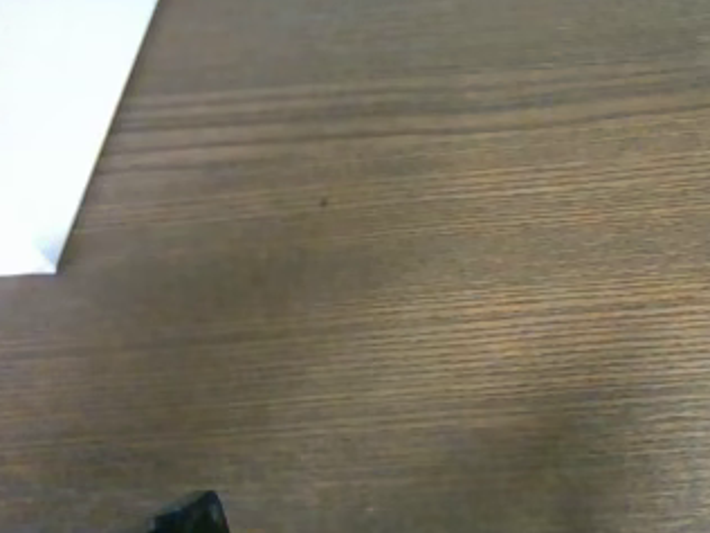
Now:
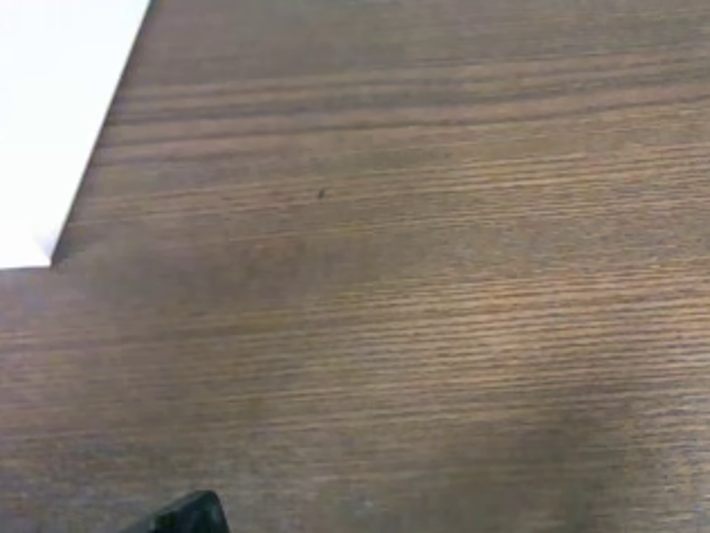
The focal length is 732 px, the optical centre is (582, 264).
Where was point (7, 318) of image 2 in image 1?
[13, 325]
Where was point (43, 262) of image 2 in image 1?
[48, 269]
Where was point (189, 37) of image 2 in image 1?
[193, 46]
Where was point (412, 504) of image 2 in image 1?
[414, 510]
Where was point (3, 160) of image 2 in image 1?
[10, 169]
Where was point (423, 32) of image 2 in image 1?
[425, 41]
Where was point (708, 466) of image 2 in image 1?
[707, 472]
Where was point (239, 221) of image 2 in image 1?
[242, 229]
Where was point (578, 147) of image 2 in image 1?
[578, 155]
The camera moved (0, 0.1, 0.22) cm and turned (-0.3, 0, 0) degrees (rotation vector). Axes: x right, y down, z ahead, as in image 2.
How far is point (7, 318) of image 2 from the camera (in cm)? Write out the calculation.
Match in image 1: (13, 325)
Lens distortion: too large to triangulate
Depth ≈ 22.1 cm
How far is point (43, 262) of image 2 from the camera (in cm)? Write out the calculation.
Match in image 1: (48, 269)
Lens distortion: small
Without the rotation = (48, 269) rotated by (0.3, 0, 0) degrees = (48, 265)
Parallax in x = 48 - 43 = 5 px, too small to triangulate
Depth ≈ 22.9 cm
